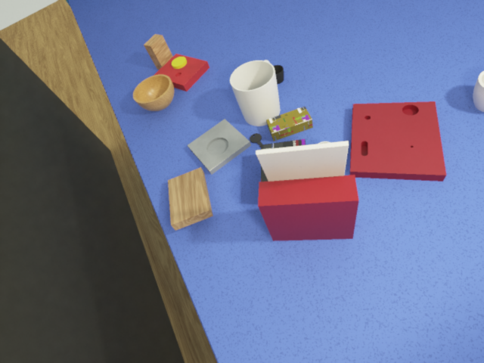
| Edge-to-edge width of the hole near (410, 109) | 1 in |
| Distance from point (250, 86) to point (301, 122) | 6 in |
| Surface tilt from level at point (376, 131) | 0° |
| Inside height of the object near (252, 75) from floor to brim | 4 in |
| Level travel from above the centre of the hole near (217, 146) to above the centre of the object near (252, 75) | 5 in |
